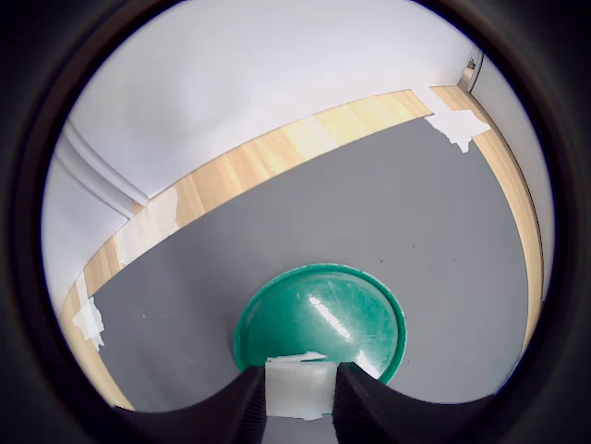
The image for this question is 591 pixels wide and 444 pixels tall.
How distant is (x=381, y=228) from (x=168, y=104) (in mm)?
128

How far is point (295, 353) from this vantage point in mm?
116

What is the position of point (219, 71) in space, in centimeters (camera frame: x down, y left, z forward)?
(-7.0, 3.5, 8.7)

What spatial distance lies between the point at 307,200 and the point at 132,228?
0.12 meters

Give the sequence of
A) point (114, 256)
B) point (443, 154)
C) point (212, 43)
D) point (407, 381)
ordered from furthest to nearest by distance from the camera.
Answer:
point (443, 154), point (114, 256), point (407, 381), point (212, 43)

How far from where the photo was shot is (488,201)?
0.471 ft

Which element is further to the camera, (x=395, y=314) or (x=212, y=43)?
(x=395, y=314)

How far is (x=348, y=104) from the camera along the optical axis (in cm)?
16.5

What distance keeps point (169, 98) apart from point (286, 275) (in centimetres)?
10.3

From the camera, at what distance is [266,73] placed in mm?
104

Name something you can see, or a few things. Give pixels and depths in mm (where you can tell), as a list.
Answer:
- green lid (323, 319): 121 mm
- white terminal (299, 388)

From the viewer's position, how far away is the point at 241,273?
131mm

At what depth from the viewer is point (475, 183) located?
5.81 inches

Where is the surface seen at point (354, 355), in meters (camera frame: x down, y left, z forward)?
(0.064, -0.028, 0.114)

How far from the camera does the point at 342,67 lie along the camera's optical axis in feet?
0.40

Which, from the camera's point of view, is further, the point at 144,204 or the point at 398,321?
the point at 144,204

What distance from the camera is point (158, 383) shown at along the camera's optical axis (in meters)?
0.11

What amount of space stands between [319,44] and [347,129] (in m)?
0.07
